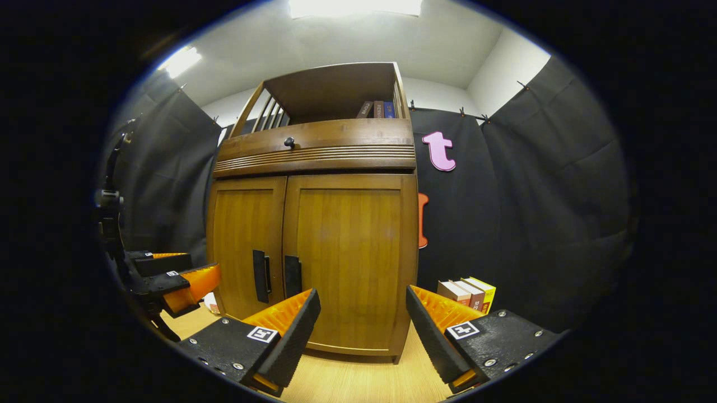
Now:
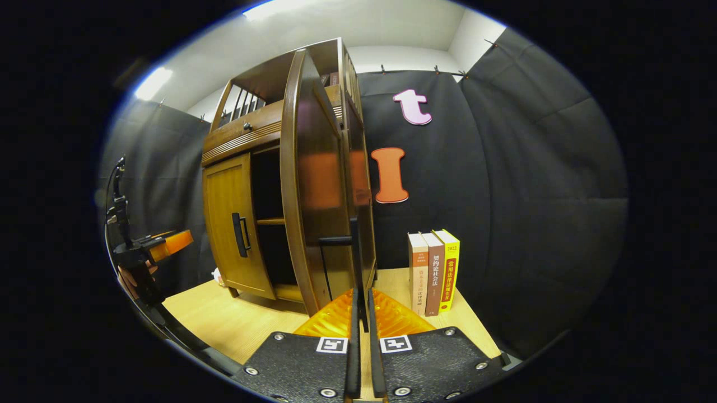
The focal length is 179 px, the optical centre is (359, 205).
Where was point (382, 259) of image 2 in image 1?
hidden
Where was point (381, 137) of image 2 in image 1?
hidden
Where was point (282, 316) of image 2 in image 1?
hidden
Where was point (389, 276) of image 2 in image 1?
hidden
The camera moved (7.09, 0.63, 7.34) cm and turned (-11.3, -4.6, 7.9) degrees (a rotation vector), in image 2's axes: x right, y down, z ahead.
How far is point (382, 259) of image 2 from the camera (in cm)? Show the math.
In image 1: hidden, so can't triangulate
Depth ≈ 70.0 cm
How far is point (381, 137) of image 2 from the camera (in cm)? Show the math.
In image 1: hidden, so can't triangulate
Depth ≈ 67.4 cm
